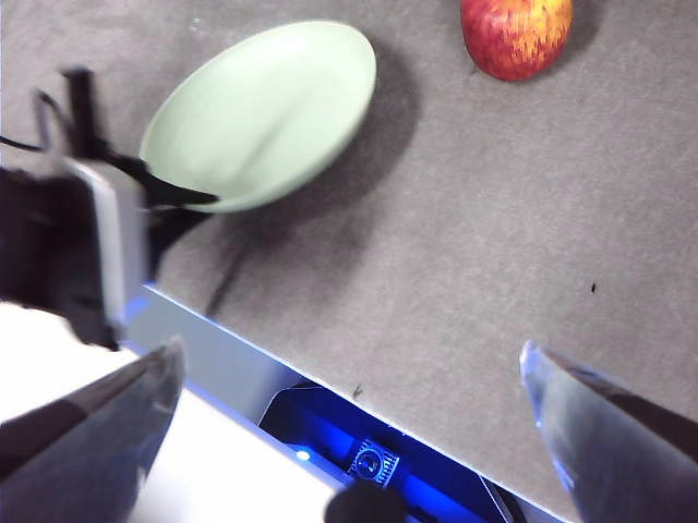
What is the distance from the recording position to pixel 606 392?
103mm

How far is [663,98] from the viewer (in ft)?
1.044

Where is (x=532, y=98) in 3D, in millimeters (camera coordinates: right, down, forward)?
(124, -115, 350)

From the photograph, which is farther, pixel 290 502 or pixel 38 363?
pixel 38 363

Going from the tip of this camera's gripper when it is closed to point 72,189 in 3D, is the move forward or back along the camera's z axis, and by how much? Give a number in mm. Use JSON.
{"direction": "forward", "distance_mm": 104}

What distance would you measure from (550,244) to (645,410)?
234mm

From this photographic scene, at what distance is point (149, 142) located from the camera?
1.319 feet

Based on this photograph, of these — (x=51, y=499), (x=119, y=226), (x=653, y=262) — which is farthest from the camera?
(x=653, y=262)

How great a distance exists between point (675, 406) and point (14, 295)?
0.353m

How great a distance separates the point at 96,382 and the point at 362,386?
24.3cm

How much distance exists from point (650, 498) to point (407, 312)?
250 mm

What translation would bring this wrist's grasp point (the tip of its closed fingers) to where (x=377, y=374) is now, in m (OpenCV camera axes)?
(0.014, 0.051, 0.197)

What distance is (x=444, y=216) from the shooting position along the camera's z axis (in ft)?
1.138

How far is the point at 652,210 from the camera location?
0.301 meters

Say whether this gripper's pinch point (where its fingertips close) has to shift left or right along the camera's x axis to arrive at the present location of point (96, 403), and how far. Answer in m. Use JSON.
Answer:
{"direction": "left", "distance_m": 0.049}

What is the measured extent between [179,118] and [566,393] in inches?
15.78

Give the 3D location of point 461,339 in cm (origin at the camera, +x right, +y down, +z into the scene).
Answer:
(6.7, 5.2, 31.8)

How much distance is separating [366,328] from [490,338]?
0.083 metres

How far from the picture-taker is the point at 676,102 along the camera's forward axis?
1.032ft

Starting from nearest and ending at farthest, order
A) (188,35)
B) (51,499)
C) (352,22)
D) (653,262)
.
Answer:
1. (51,499)
2. (653,262)
3. (352,22)
4. (188,35)

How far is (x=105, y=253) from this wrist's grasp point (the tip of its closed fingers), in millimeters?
168

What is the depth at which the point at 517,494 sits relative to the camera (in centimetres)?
28.3

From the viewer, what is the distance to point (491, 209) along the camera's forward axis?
0.337m

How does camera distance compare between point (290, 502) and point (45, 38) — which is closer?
point (290, 502)

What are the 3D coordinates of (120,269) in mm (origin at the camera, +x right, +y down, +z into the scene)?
(-118, 5, 245)

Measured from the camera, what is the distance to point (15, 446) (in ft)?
0.254
